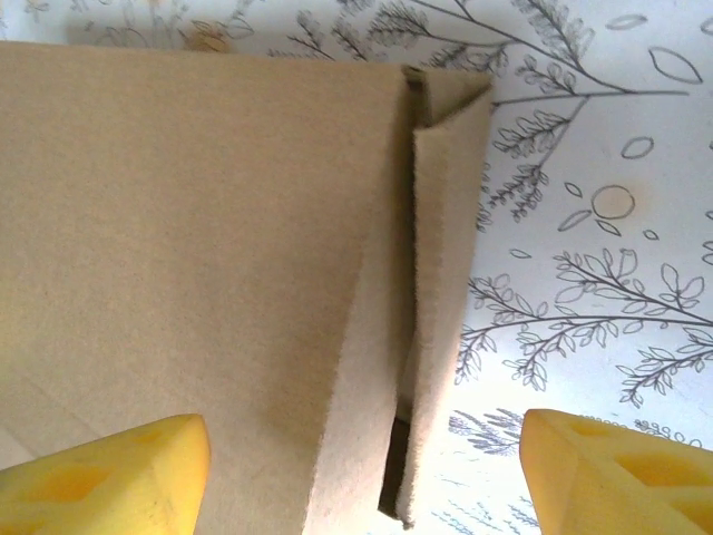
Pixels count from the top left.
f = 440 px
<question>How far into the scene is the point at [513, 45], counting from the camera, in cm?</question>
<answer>around 10.1 centimeters</answer>
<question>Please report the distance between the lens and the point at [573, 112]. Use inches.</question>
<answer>around 4.0 inches</answer>
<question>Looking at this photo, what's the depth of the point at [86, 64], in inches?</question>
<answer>around 5.0 inches</answer>
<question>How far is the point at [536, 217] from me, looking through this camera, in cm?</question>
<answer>around 11.8 centimeters</answer>
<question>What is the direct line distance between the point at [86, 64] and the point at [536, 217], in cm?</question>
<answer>around 13.7 centimeters</answer>
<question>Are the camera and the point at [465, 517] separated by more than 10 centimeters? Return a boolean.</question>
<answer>true</answer>
